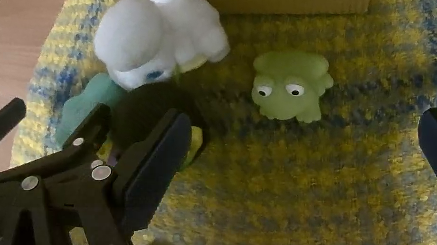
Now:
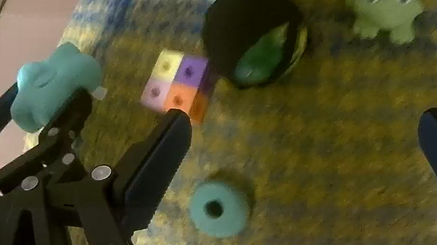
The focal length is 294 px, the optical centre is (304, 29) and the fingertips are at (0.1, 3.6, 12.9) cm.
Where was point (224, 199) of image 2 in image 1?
out of view
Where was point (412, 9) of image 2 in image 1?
[308, 97]
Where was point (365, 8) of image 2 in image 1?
[259, 101]
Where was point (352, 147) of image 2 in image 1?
[261, 224]
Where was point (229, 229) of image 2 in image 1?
out of view
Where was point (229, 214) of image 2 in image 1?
out of view
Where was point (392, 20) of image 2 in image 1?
[289, 109]
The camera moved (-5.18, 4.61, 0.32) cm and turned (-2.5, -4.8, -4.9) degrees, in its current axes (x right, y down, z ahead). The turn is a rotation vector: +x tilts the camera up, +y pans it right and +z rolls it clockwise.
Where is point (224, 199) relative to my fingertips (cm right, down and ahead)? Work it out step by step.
Same point in image 1: out of view, so can't triangulate
Estimated depth ≈ 13.5 cm
Right of the camera ≈ -4.3 cm
Down from the camera ≈ 9.2 cm
From the fingertips = (right, down, depth) − fingertips = (-4.3, 9.2, 13.5) − (0.1, 3.6, 12.9) = (-4.4, 5.6, 0.6) cm
Between the fingers? no
